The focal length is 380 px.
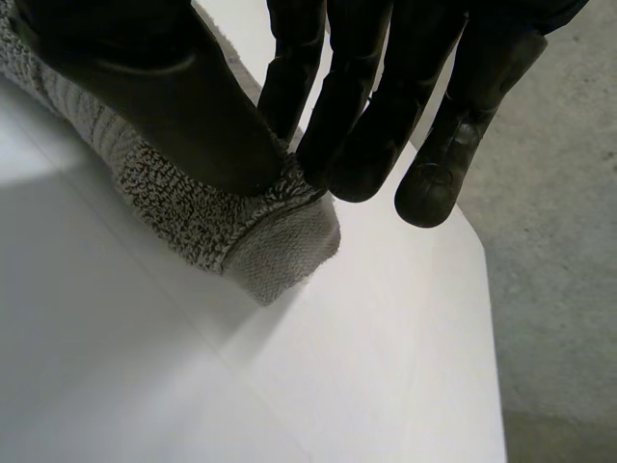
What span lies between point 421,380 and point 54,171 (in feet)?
0.844

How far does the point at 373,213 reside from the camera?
0.340 metres

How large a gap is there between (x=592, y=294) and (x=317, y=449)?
64.3cm

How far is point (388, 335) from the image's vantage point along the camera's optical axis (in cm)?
26.4

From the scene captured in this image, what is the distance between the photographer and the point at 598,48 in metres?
0.486

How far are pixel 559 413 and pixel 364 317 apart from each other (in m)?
0.735

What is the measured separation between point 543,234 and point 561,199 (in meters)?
0.064

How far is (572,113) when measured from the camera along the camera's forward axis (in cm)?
52.5

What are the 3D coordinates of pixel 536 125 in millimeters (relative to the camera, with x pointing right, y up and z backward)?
(337, 149, -548)

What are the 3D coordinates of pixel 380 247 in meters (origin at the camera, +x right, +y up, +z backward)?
(0.063, -0.016, -0.317)

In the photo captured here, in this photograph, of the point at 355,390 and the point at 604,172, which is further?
the point at 604,172

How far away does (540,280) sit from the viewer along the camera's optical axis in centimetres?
64.0

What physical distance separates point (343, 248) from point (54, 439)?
197 mm

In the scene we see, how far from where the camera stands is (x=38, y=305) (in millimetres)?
115

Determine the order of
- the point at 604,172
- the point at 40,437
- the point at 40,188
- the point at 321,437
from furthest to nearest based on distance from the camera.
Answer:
the point at 604,172, the point at 321,437, the point at 40,188, the point at 40,437

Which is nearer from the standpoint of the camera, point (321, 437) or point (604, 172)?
point (321, 437)

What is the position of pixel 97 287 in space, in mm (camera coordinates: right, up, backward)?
(-72, -21, -130)

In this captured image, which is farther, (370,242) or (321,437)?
(370,242)

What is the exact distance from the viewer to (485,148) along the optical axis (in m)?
0.587

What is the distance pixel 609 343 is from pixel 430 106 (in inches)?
19.95

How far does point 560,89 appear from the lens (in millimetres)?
519

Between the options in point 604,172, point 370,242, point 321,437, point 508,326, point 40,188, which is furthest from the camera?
point 508,326

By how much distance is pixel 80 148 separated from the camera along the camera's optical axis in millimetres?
151
